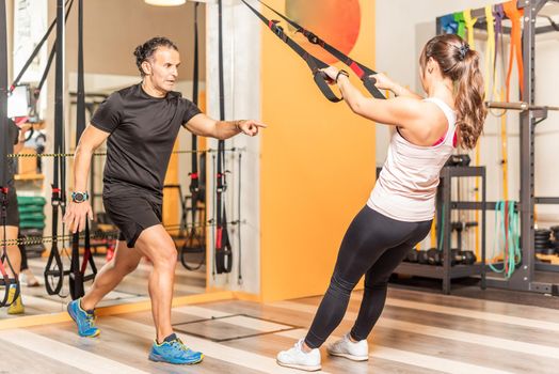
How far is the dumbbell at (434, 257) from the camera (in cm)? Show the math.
Edge pixels: (434, 247), (434, 265)
True span ≈ 12.2 cm
Span in the image = 265 − 247 = 18 px
Focal length ≈ 760 px
Depth = focal length × true span / span in the image = 760 × 12.2 / 18 = 515.1 cm
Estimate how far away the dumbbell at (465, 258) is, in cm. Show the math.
Edge pixels: (455, 259), (476, 259)
True span ≈ 15.6 cm
Span in the image = 476 − 455 = 21 px
Depth = focal length × true span / span in the image = 760 × 15.6 / 21 = 564.6 cm
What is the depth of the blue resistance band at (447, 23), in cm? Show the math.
Edge pixels: (437, 23), (457, 23)
True span ≈ 14.8 cm
Span in the image = 457 − 437 = 20 px
Depth = focal length × true span / span in the image = 760 × 14.8 / 20 = 562.4 cm
